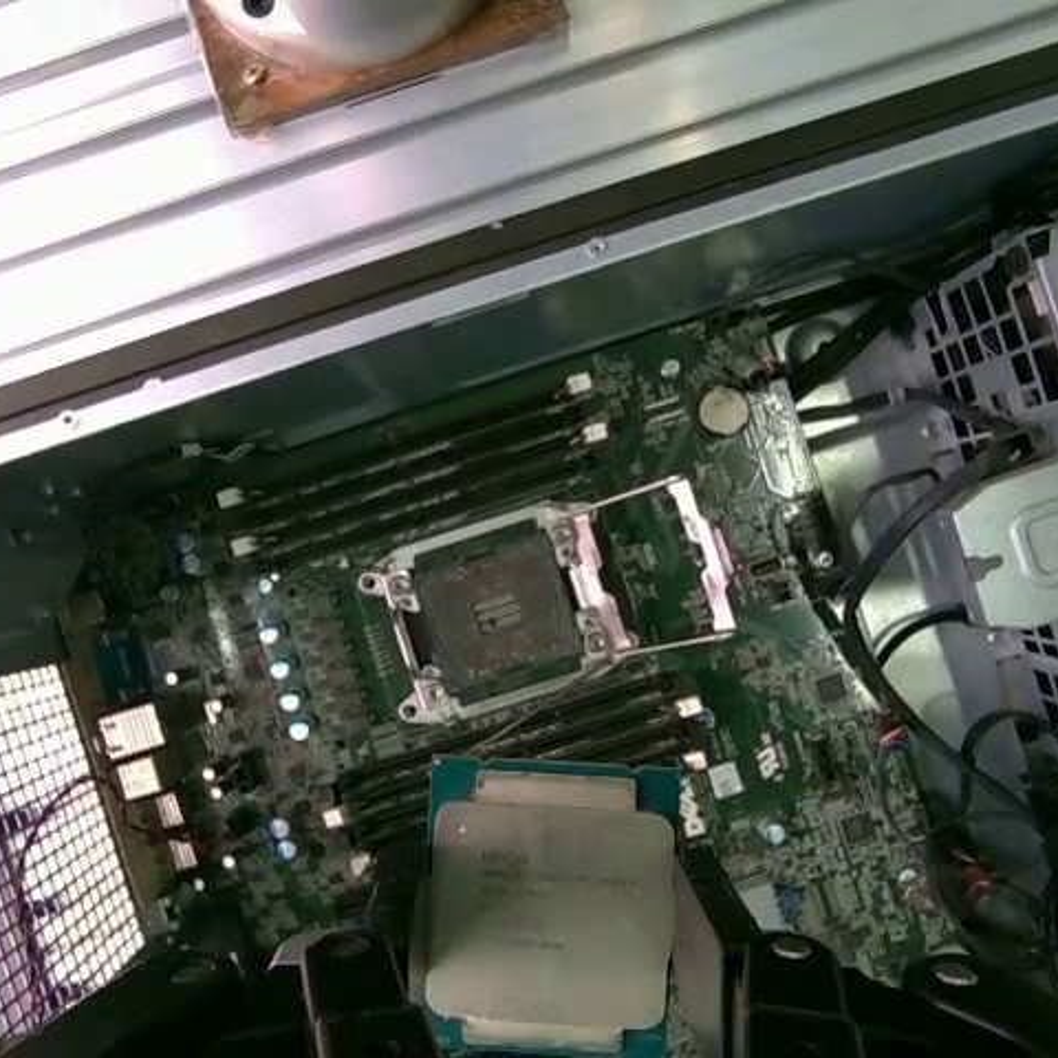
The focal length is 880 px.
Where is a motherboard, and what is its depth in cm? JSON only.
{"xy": [569, 560], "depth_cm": 35.8}
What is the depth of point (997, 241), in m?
0.307
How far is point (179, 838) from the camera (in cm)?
34.8
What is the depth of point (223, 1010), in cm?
9.8
